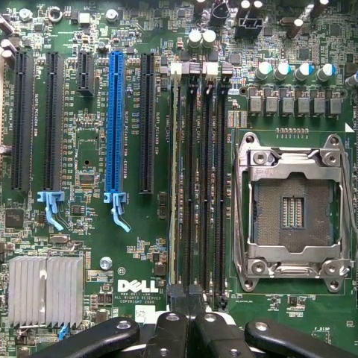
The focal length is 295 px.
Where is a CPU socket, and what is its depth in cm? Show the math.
Position in the image: (294, 209)
Opposite edges: (293, 278), (294, 148)
Span in the image = √((294 − 293)² + (278 − 148)²) = 130 px
True span ≈ 8.4 cm
Distance from the camera = focal length × true span ÷ span in the image = 295 × 8.4 ÷ 130 = 19.1 cm
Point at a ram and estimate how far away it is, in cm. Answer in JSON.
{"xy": [175, 179], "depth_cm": 19.1}
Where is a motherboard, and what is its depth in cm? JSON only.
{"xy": [126, 246], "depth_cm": 19.2}
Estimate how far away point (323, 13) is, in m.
0.197
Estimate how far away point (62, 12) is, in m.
0.197
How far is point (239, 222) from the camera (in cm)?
18.8
